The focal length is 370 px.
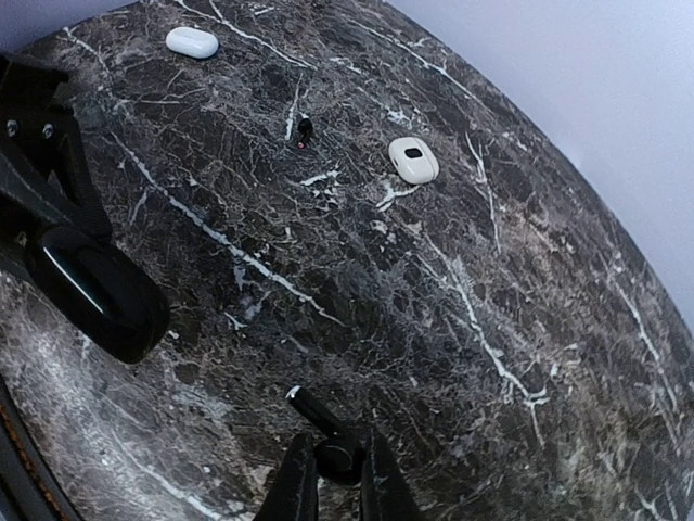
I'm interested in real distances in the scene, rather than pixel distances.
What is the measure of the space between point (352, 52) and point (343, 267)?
0.319 m

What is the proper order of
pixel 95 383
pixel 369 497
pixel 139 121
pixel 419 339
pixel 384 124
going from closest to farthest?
pixel 369 497 < pixel 95 383 < pixel 419 339 < pixel 139 121 < pixel 384 124

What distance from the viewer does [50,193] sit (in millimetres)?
107

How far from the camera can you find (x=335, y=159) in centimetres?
35.0

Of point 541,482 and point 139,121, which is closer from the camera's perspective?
point 541,482

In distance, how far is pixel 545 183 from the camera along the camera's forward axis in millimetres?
435

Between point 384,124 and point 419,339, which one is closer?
point 419,339

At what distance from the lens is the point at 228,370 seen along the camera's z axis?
0.794 feet

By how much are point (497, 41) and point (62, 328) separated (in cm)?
67.0

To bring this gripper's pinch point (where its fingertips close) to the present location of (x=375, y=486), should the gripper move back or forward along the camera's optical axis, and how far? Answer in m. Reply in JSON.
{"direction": "back", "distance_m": 0.027}

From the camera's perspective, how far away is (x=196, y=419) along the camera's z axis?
0.222 m

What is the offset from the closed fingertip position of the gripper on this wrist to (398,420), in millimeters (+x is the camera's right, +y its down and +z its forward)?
(46, 66, 164)

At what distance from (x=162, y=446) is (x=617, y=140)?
66.0 cm

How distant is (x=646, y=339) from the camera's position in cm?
37.6

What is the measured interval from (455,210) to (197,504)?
0.343 metres

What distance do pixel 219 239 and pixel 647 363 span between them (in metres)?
0.532

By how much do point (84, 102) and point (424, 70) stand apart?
0.439 meters

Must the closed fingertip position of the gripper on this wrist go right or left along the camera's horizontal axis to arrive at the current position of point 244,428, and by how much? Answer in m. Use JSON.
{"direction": "left", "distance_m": 0.062}

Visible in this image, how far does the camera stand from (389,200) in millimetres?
345

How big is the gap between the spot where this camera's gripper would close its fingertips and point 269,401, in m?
0.160

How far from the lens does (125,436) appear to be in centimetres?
20.2

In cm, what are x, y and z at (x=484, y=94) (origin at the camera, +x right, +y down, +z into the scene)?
(22.1, -24.9, 49.0)

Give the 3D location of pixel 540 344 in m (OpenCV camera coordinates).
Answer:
(0.200, 0.081, 0.321)

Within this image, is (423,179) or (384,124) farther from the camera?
(384,124)

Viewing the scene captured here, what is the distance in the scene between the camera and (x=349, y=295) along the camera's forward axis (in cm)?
29.2

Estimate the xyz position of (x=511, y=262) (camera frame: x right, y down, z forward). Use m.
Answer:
(0.180, 0.001, 0.355)

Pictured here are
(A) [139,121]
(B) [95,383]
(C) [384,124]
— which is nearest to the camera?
(B) [95,383]
